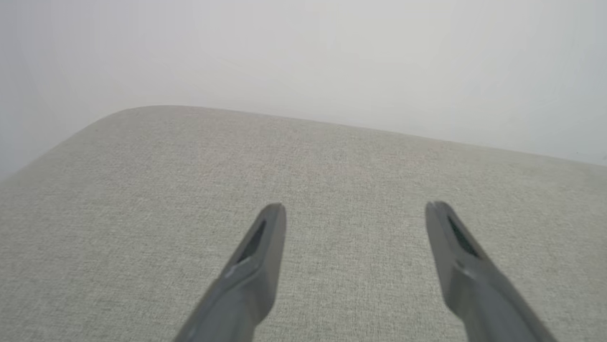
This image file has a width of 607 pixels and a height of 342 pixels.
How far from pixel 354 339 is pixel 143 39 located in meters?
0.643

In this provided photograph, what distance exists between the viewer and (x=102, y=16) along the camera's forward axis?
2.143 feet

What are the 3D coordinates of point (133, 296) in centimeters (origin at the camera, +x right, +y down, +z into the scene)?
(-11.2, 8.3, 25.2)

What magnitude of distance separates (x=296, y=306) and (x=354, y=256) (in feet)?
0.201

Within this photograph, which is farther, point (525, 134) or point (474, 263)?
point (525, 134)

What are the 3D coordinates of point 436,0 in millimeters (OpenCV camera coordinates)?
(226, -295, 567)

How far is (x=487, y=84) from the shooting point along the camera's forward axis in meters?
0.628

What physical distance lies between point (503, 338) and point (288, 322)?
19.4cm

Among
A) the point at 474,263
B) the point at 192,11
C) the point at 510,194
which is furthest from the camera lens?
the point at 192,11

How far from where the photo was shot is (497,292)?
0.065 m

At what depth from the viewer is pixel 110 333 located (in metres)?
0.231

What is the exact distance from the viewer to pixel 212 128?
0.480 meters

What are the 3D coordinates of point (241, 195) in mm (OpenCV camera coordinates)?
(-58, 22, 344)

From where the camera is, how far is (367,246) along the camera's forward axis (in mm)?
286

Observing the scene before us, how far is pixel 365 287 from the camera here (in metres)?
0.255

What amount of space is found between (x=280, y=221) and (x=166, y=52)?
2.190 feet

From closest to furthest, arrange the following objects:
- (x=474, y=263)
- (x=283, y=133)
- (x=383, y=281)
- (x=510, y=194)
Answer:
(x=474, y=263) < (x=383, y=281) < (x=510, y=194) < (x=283, y=133)

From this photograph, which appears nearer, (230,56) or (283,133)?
(283,133)

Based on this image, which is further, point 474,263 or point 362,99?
point 362,99

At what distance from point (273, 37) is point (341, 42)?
12.1 cm

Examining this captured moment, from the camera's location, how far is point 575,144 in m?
0.667

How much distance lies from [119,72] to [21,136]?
0.931ft

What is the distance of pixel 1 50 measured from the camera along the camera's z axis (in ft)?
2.323
